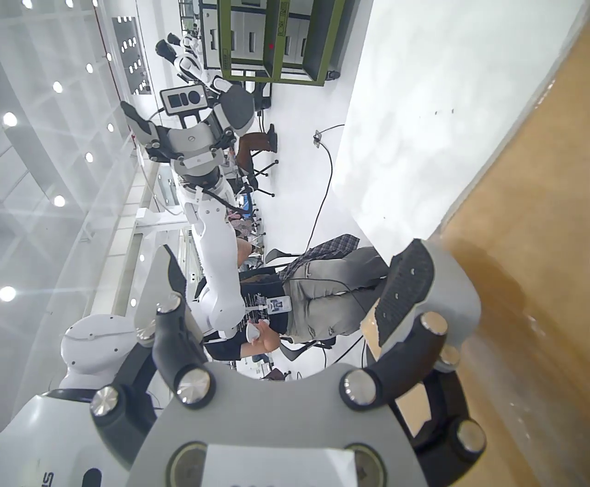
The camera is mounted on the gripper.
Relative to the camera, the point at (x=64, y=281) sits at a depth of 141 inches.
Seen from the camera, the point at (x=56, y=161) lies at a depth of 150 inches.
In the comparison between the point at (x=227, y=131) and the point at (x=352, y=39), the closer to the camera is the point at (x=227, y=131).
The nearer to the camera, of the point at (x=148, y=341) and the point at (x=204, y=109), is the point at (x=148, y=341).
